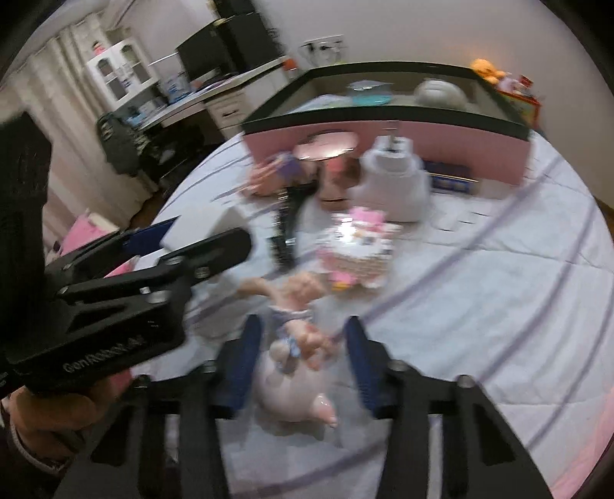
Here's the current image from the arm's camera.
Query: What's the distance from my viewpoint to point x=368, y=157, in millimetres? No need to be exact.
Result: 135
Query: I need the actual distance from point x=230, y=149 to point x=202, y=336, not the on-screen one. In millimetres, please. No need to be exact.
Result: 275
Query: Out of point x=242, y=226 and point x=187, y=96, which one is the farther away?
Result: point x=187, y=96
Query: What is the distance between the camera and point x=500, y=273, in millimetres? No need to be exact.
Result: 108
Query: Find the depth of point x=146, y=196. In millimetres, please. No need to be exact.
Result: 2071
